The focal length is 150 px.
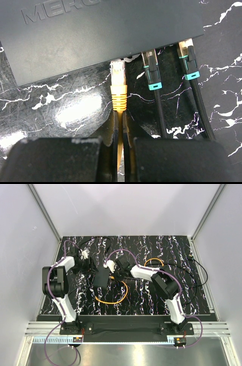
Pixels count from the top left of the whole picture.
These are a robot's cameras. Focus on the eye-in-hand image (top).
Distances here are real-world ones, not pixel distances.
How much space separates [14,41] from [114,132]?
10.7cm

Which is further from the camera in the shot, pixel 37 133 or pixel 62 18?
pixel 37 133

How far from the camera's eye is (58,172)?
30 millimetres

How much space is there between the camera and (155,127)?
0.156 metres

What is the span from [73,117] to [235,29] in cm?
18.1

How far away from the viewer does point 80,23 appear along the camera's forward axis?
0.378 feet

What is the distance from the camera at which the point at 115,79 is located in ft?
0.412

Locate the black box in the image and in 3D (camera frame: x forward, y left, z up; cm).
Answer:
(94,34), at (11.7, 2.2, 4.6)

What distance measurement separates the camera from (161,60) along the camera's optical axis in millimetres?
144

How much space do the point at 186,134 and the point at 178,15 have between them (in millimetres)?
116

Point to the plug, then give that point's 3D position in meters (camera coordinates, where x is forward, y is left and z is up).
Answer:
(118,75), at (0.125, 0.004, 0.014)

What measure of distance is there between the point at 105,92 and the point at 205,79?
0.331ft

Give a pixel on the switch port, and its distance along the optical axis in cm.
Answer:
[118,57], 11.9 cm

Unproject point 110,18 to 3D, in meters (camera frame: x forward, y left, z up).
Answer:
(0.114, 0.010, 0.058)

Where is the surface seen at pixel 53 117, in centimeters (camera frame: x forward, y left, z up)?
(15.4, 7.2, -2.6)

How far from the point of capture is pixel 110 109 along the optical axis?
15.3cm

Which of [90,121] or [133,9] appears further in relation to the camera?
[90,121]

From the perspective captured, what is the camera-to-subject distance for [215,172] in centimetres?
2.9

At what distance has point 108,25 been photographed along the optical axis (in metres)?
0.115
